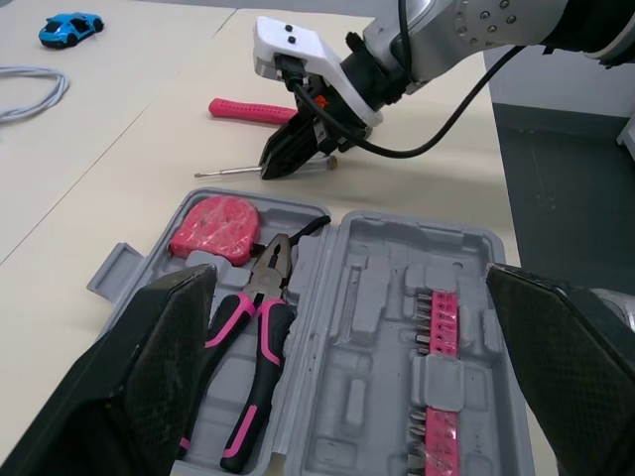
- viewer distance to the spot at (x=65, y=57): 53.0 cm
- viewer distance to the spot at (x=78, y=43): 55.8 cm
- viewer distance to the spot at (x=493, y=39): 25.3 cm
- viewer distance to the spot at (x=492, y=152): 38.4 cm
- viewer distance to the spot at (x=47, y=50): 54.5 cm
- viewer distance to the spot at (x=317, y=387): 21.7 cm
